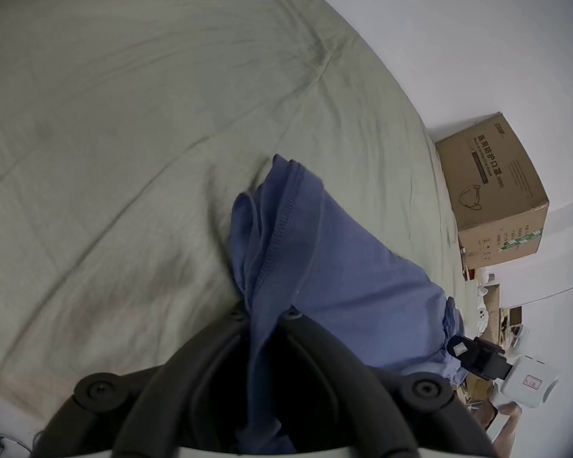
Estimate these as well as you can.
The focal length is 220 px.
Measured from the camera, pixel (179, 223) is 9.7 centimeters away.
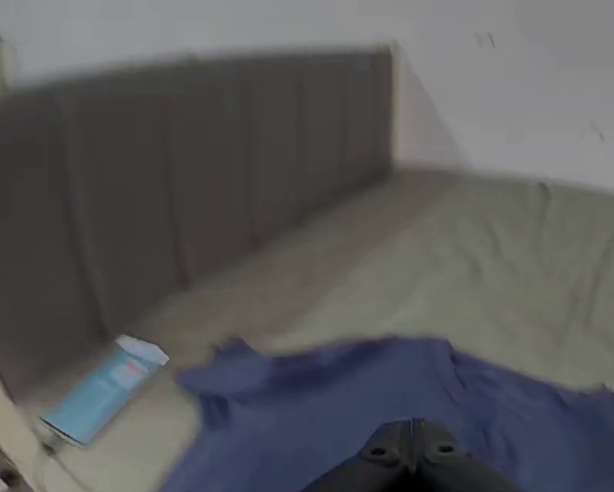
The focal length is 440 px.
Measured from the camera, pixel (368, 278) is 64.8 centimeters away.
